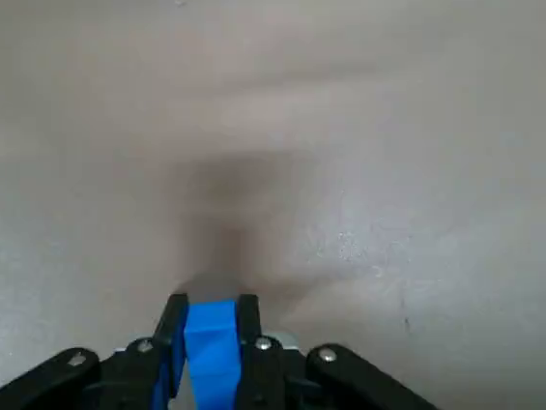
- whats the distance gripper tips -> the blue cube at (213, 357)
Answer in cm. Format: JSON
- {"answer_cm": 2.6}
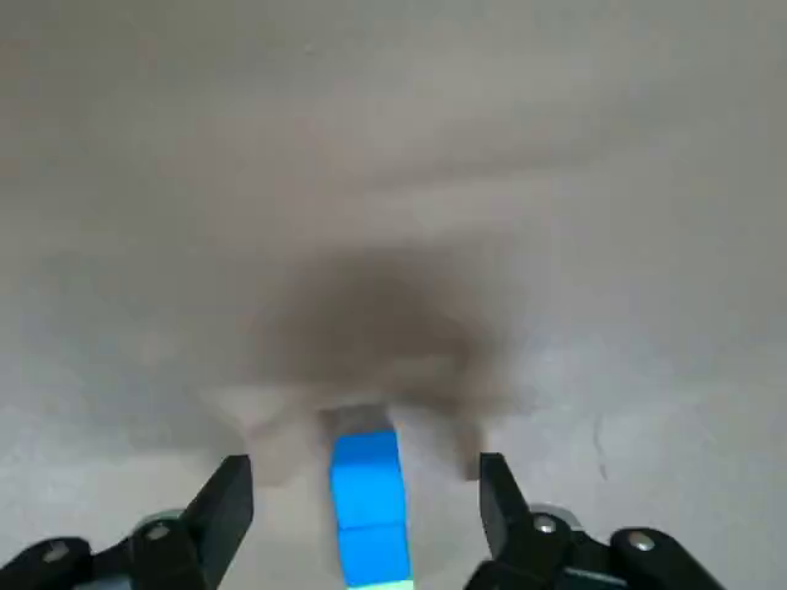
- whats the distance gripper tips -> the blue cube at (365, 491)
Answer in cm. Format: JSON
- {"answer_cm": 2.0}
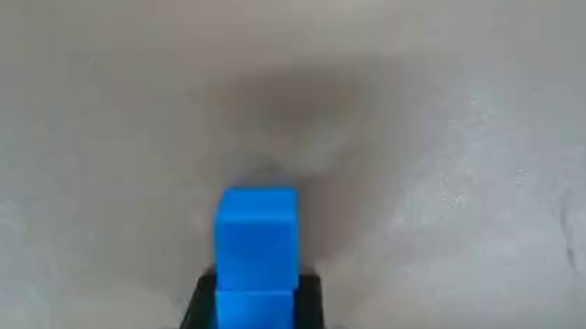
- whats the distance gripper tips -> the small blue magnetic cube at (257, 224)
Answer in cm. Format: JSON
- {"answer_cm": 3.4}
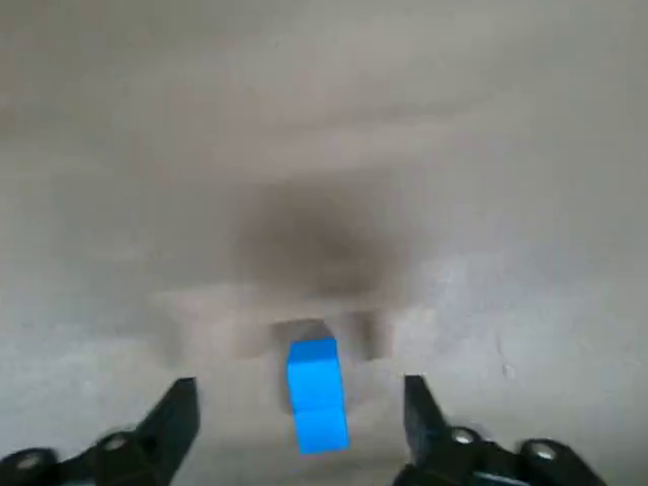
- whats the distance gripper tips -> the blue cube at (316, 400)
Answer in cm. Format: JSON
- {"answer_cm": 1.3}
